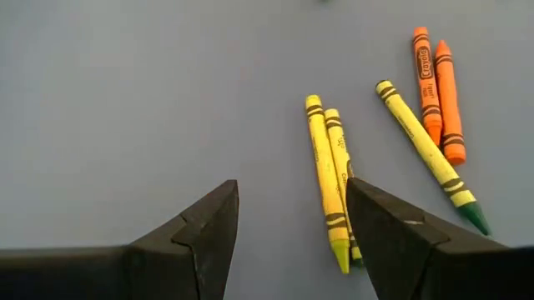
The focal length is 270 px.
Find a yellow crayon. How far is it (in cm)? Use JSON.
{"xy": [340, 151], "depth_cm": 13.6}
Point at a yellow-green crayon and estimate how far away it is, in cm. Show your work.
Pixel: (459, 192)
Endpoints: (380, 81), (487, 234)
Span in pixels = sqrt((487 - 380)^2 + (234 - 81)^2) = 187 px
Real span ≈ 9.3 cm
Distance from the camera = focal length * real span / span in pixels = 270 * 9.3 / 187 = 13.4 cm
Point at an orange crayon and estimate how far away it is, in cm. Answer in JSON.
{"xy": [430, 112], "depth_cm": 14.8}
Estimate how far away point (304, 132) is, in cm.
15.1
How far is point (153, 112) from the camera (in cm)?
16.2
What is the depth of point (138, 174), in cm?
14.1
